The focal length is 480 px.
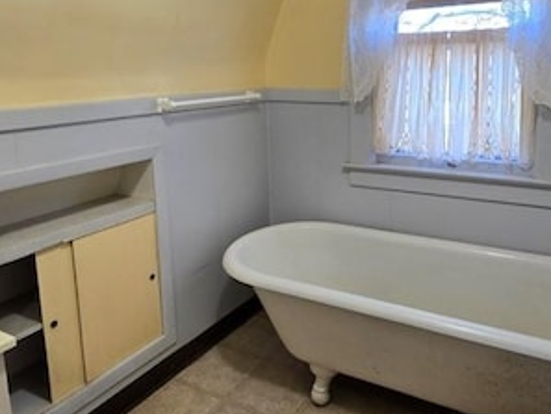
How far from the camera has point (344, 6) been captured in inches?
95.2

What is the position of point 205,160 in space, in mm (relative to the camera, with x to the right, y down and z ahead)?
(-359, -256, 2487)

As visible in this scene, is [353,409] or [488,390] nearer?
[488,390]

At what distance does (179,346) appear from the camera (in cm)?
247

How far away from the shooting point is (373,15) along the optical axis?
7.48 feet

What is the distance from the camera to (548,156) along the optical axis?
2.08m

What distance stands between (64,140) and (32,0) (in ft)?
1.68

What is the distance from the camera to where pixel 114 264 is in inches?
82.0

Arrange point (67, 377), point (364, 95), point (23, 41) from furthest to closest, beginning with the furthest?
point (364, 95)
point (67, 377)
point (23, 41)

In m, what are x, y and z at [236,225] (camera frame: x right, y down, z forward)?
(-0.21, 0.09, 2.77)

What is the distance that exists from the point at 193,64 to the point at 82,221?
921 millimetres

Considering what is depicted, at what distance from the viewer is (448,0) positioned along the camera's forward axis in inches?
83.9

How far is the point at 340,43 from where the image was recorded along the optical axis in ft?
8.17

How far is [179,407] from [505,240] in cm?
169

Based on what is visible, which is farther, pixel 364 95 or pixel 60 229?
pixel 364 95

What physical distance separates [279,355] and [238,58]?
1589 millimetres

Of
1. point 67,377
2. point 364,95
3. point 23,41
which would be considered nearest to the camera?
point 23,41

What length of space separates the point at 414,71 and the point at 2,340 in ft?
6.49

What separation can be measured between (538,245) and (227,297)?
163cm

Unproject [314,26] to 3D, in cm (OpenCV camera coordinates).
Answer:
(22, -101, 256)

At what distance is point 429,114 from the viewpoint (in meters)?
2.28

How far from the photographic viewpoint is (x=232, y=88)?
2601 millimetres

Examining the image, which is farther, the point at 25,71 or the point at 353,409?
the point at 353,409
